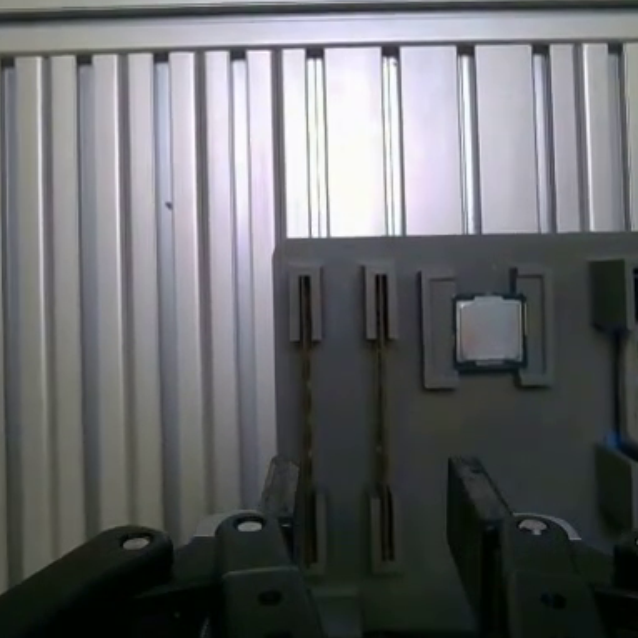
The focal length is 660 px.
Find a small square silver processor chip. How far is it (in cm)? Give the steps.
Location: (488, 322)
Opposite edges: (489, 295), (489, 368)
Apparent size = 368 − 295 = 73 px
Real size ≈ 3.6 cm
Distance from the camera = focal length × real size / apparent size = 660 × 3.6 / 73 = 32.5 cm
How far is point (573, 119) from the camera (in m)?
0.341
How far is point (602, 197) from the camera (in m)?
0.341
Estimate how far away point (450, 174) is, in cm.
34.0
